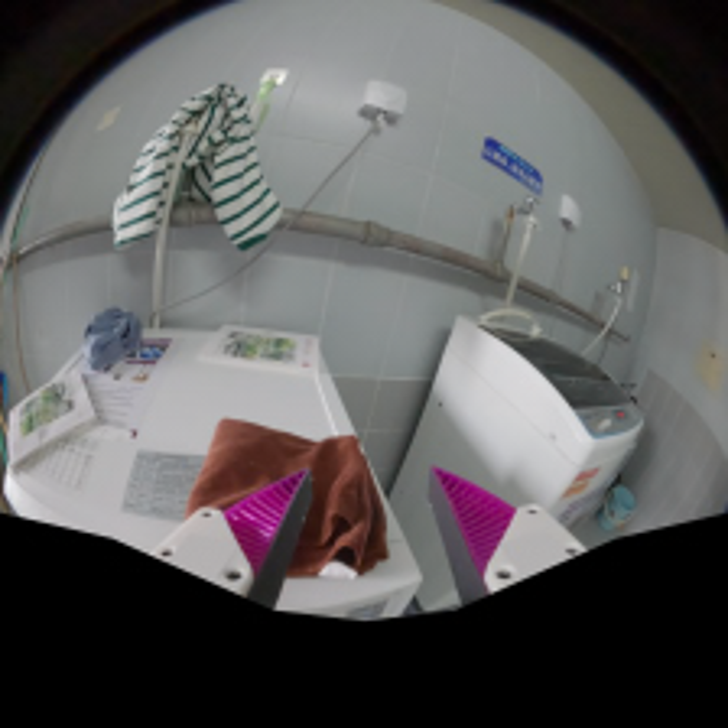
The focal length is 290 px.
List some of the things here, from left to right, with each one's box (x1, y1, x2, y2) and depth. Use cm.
- gray pipe: [16, 202, 604, 328]; 41.6 cm
- brown cloth: [185, 419, 390, 575]; 22.2 cm
- white washing machine: [390, 315, 644, 611]; 46.5 cm
- white hose: [478, 309, 543, 338]; 76.7 cm
- blue wall sign: [481, 136, 543, 195]; 62.2 cm
- white electrical socket: [559, 195, 582, 231]; 75.7 cm

